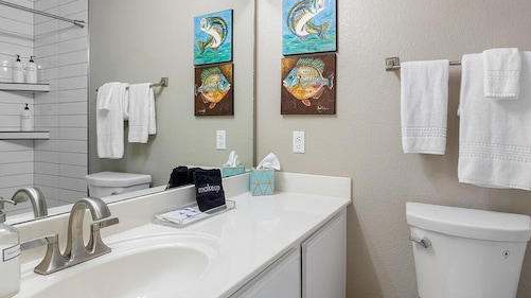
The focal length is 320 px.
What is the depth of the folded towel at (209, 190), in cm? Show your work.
Edge pixels: (199, 168), (206, 212)
Physical size ~ 18.4 cm
Apparent size = sqrt((206 - 199)**2 + (212 - 168)**2) = 45 px
Distance from the camera = focal length * physical size / apparent size = 320 * 18.4 / 45 = 130.8 cm
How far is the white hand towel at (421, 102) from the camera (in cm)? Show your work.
Edge pixels: (424, 61), (424, 154)
Physical size ~ 39.1 cm
Apparent size = 154 - 61 = 93 px
Distance from the camera = focal length * physical size / apparent size = 320 * 39.1 / 93 = 134.5 cm
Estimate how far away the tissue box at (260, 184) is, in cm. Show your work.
Edge pixels: (262, 168), (262, 195)
Physical size ~ 13.6 cm
Apparent size = 195 - 168 = 27 px
Distance from the camera = focal length * physical size / apparent size = 320 * 13.6 / 27 = 161.2 cm
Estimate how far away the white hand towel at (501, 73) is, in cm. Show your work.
Edge pixels: (502, 47), (502, 99)
Physical size ~ 19.2 cm
Apparent size = 99 - 47 = 52 px
Distance from the camera = focal length * physical size / apparent size = 320 * 19.2 / 52 = 118.2 cm
